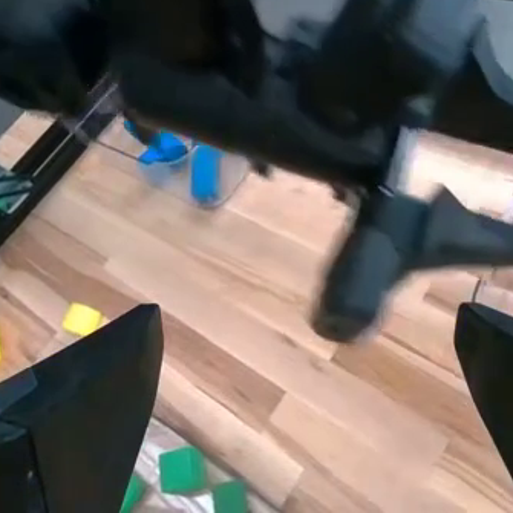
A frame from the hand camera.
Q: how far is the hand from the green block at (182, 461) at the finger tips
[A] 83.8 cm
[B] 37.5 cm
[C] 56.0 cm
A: B
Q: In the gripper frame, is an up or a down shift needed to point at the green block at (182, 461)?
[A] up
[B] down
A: B
